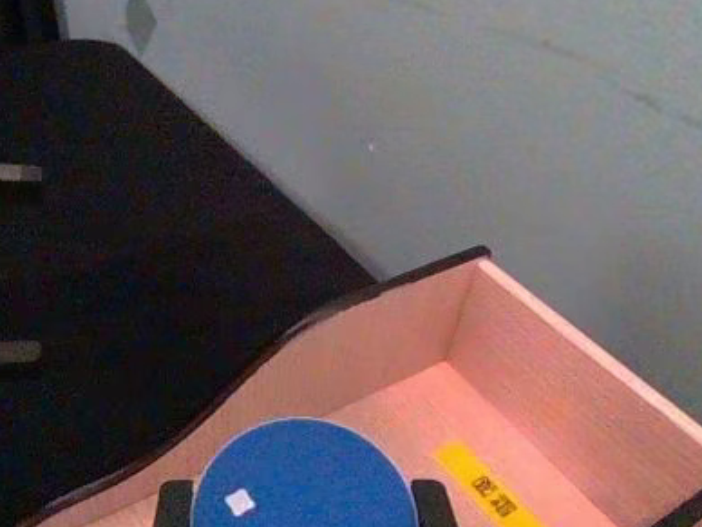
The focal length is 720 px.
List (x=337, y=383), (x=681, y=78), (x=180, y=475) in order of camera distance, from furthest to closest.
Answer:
(x=681, y=78), (x=337, y=383), (x=180, y=475)

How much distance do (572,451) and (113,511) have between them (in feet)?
0.525

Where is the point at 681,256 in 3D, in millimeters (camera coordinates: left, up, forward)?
(-135, 3, 310)

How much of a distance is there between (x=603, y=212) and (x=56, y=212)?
354mm

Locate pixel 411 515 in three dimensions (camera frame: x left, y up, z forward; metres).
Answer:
(-0.013, -0.054, 0.152)

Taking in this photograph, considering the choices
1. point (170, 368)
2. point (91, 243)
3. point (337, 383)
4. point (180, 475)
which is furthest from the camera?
point (91, 243)

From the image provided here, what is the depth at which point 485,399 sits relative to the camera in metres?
0.290

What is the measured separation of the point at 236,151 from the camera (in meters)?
0.577

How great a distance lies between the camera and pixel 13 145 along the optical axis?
54.3 cm

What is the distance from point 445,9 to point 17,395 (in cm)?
29.8

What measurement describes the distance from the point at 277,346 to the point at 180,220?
0.949 ft

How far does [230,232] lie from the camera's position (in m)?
0.492

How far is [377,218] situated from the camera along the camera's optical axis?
1.531 ft

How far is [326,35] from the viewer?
44.9 centimetres

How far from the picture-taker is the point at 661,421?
0.740 ft

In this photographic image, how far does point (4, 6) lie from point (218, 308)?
1.850 feet

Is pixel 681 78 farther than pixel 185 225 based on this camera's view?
No

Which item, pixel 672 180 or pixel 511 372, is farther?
pixel 672 180

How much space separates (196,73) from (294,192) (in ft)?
0.518

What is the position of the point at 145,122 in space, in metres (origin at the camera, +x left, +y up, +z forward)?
(0.176, 0.121, 0.596)

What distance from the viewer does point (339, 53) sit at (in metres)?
0.445

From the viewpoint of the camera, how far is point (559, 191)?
1.141 feet

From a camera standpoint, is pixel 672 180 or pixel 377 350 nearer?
pixel 377 350
